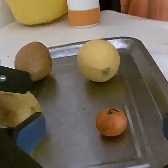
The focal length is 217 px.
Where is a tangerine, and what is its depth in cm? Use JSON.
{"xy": [111, 122], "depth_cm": 19.5}
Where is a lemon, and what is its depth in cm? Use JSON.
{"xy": [98, 60], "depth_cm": 26.6}
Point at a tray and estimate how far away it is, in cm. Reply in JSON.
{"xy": [139, 67], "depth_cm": 31.2}
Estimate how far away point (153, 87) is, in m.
0.256
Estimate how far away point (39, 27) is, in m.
0.546
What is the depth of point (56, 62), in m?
0.361
